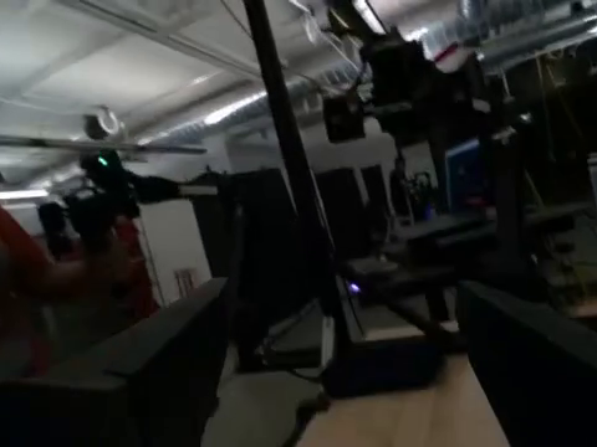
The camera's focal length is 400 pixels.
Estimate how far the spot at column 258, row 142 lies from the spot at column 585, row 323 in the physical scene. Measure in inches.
196.1 in.

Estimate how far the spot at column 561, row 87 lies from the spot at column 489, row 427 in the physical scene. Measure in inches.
202.0 in.

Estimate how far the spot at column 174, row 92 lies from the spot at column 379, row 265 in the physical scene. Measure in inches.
156.3 in.

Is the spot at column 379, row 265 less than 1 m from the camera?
No.

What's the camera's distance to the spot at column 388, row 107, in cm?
51.7 cm.

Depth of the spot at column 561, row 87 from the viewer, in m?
4.463 m.

